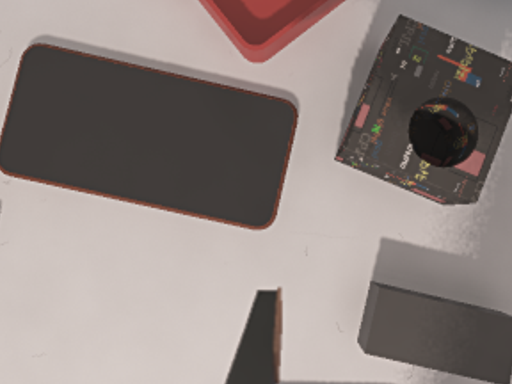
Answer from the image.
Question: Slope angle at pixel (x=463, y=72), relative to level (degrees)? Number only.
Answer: 0

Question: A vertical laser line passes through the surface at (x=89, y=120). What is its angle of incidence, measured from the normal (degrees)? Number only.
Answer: 0

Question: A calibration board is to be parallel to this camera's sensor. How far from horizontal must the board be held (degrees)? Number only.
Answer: 3

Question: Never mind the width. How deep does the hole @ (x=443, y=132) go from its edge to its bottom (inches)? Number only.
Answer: 2.0

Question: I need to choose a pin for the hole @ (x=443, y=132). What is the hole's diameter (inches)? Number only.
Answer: 1.2

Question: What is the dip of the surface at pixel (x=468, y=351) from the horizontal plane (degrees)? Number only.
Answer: 0

